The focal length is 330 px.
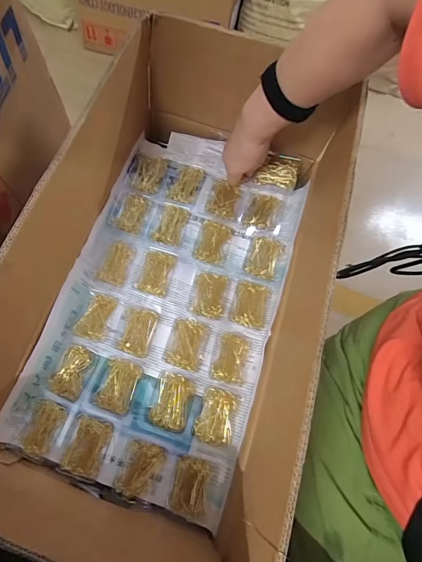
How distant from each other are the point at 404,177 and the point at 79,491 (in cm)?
140.3

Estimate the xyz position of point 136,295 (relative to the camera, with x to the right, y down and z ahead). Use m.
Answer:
(-0.128, 0.027, 0.518)

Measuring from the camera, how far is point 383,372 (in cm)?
35.4

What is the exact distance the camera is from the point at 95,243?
54.1cm

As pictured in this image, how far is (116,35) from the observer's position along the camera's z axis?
1.389 m

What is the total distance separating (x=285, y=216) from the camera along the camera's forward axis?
0.618 meters

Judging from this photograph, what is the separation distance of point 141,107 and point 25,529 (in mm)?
580

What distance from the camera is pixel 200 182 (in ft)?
1.951

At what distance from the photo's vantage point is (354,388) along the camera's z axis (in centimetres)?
40.5

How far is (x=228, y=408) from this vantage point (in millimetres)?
456

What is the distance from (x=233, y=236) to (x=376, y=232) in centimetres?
94.0

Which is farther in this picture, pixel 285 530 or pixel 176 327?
pixel 176 327

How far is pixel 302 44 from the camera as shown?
1.117ft

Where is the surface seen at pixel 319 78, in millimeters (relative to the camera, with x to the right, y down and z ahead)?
(100, -195, 348)

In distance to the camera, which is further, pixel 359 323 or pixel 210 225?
pixel 210 225

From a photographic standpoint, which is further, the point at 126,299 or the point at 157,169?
the point at 157,169

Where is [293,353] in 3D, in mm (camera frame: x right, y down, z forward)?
(109, 107, 479)

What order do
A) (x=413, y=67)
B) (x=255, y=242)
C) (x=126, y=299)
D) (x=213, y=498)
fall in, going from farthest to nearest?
(x=255, y=242) → (x=126, y=299) → (x=213, y=498) → (x=413, y=67)

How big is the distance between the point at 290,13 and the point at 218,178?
1.034 meters

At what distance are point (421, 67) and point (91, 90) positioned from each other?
48.21 inches

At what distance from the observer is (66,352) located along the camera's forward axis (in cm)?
45.0

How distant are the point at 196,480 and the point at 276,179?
490 millimetres

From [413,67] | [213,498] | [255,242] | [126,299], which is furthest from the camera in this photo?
[255,242]
